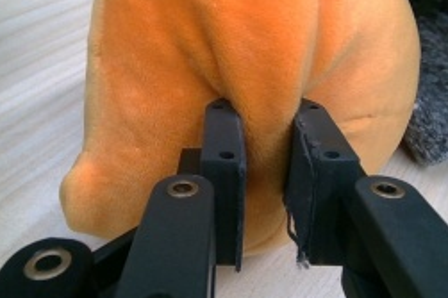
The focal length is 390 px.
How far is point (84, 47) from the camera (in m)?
0.219
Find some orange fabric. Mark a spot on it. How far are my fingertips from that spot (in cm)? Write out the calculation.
Where the fingertips would meet: pixel (261, 136), depth ≈ 11.4 cm
Orange fabric: pixel (243, 13), depth ≈ 8.9 cm
Ahead = object depth − fingertip depth = 8.9 − 11.4 = -2.5 cm
Right of the fingertips ≈ -0.6 cm
Down from the fingertips ≈ -3.0 cm
Straight-line distance = √(ahead² + right² + down²) = √((-2.5)² + (-0.6)² + (-3.0)²) = 4.0 cm
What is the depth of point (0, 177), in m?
0.159
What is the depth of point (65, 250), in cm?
6.1
